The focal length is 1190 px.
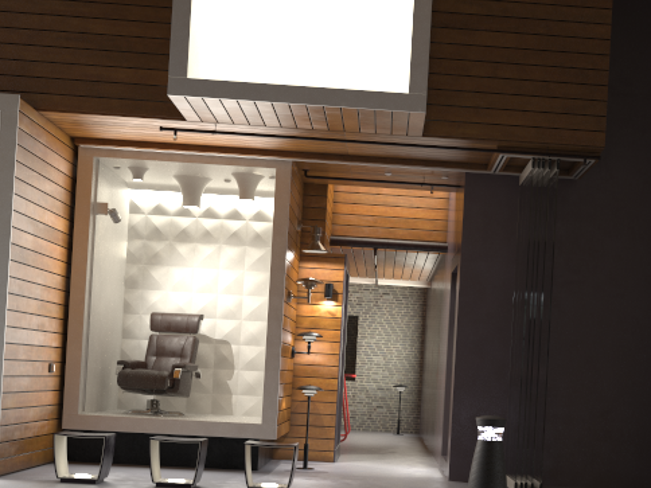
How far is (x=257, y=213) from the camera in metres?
13.3

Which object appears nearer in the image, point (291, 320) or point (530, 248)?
point (530, 248)

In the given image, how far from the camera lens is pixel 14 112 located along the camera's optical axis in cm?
1003

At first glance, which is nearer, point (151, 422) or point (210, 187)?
point (151, 422)

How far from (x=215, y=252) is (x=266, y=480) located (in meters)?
3.45

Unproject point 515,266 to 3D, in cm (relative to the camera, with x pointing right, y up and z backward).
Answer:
(182, -21, -1134)

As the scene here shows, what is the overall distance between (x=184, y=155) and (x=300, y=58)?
4.84 feet

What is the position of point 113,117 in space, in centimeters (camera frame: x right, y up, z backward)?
(-179, 106, -1057)

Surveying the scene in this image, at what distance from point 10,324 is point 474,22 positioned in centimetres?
464

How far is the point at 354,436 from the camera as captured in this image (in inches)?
742

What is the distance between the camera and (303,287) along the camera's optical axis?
43.5 ft

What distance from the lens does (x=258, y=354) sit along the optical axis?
13.2 metres

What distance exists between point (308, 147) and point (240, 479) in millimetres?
3109

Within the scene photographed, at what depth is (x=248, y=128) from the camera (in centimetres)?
1059

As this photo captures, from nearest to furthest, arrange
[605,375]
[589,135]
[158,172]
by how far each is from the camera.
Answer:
[589,135] < [605,375] < [158,172]

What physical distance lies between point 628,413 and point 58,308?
5529 millimetres

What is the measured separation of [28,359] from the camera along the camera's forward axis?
10512 millimetres

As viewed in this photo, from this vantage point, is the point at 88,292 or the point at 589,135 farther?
the point at 88,292

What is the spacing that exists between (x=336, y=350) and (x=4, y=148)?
15.0 feet

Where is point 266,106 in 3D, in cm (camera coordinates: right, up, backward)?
(-45, 107, -967)

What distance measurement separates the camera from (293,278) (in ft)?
41.5

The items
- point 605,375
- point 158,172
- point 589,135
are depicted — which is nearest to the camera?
point 589,135

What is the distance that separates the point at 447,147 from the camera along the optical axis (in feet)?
34.2
